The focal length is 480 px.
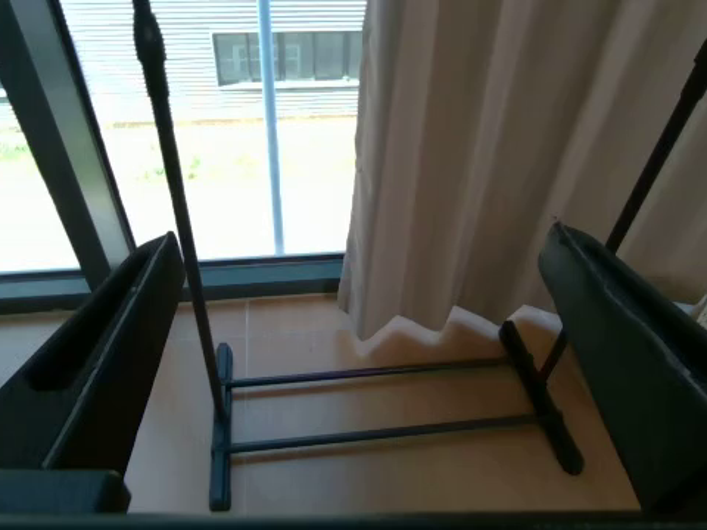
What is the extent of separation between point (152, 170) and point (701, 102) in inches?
47.21

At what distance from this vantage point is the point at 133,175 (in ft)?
3.903

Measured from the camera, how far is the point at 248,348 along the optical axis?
126.0 centimetres

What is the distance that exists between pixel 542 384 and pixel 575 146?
21.97 inches

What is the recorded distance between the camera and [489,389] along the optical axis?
1.213 meters

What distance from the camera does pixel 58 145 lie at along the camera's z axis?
3.025 feet

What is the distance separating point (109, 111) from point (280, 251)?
576 mm

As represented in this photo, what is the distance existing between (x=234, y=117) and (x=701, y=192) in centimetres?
107.5

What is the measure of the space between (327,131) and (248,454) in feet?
2.544

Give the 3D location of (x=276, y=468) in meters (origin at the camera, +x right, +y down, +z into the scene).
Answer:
(-0.168, 0.441, 1.023)

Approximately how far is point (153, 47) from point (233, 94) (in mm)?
545

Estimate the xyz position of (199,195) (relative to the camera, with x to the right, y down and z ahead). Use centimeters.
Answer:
(-40.9, -18.5, 125.1)

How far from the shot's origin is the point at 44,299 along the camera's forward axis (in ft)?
4.183

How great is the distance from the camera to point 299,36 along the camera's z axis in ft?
3.332

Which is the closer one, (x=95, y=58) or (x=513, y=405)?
(x=95, y=58)

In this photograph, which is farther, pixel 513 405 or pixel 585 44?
pixel 513 405

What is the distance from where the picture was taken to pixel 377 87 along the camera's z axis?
2.751 feet

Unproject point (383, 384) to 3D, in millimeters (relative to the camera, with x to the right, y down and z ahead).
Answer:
(73, 300, 1204)

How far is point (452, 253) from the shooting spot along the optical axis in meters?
1.113

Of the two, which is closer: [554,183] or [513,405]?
[554,183]

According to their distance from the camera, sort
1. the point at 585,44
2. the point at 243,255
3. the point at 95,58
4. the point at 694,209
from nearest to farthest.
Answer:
the point at 585,44
the point at 95,58
the point at 694,209
the point at 243,255

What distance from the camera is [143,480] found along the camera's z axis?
0.983m

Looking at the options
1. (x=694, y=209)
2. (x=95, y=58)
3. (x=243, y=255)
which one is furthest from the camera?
(x=243, y=255)
